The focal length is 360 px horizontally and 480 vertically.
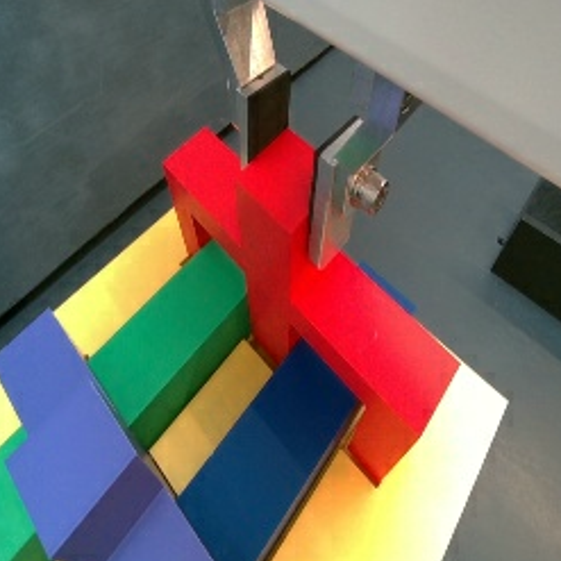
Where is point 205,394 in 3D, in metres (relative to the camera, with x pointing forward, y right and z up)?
(0.198, -0.042, -0.048)

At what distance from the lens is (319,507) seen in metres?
0.173

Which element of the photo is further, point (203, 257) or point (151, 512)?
point (203, 257)

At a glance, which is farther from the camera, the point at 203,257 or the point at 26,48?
the point at 26,48

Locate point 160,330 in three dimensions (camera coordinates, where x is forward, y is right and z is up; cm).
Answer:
(18.4, -6.3, -2.0)

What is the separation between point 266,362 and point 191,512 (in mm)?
89

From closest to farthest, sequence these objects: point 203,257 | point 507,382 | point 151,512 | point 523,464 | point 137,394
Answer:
point 151,512
point 137,394
point 203,257
point 523,464
point 507,382

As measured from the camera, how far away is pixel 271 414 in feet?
0.544

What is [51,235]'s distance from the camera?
29.1 cm

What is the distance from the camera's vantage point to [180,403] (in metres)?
0.192

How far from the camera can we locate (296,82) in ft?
1.448

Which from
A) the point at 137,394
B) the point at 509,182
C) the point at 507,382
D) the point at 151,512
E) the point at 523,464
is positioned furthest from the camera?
the point at 509,182

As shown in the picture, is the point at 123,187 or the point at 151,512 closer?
the point at 151,512

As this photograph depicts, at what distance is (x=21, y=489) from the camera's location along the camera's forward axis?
10.5 cm

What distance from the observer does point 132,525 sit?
0.435 feet

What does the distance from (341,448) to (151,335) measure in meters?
0.110

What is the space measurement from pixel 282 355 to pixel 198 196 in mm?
78

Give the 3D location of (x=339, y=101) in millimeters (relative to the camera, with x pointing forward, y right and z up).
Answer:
(424, 70, 160)

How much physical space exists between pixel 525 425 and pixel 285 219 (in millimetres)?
228

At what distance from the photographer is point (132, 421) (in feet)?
0.534

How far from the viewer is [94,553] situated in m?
0.117

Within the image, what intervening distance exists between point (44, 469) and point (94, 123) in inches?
10.49

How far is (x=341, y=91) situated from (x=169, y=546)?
40.8 cm
